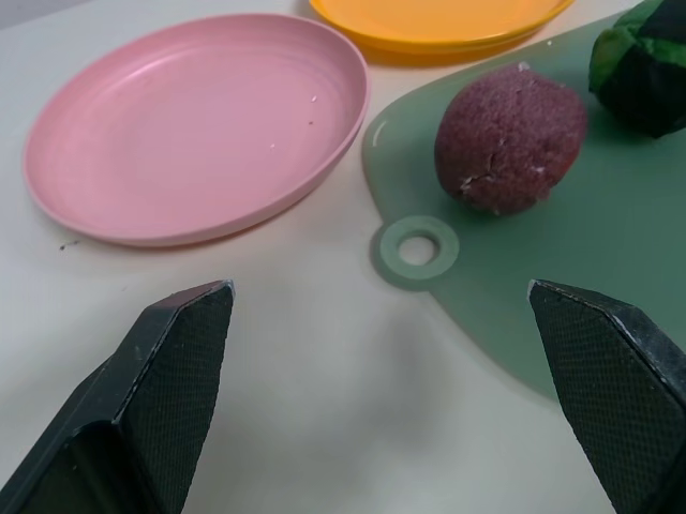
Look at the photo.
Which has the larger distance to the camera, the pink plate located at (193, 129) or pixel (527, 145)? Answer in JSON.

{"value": "pink plate located at (193, 129)"}

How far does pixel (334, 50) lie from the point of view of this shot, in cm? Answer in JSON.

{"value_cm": 26.8}

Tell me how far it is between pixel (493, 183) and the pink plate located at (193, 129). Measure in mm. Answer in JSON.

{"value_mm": 186}

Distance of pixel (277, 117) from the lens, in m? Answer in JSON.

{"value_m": 0.256}

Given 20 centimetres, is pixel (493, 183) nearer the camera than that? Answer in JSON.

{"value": true}

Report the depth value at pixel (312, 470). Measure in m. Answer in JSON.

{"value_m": 0.144}

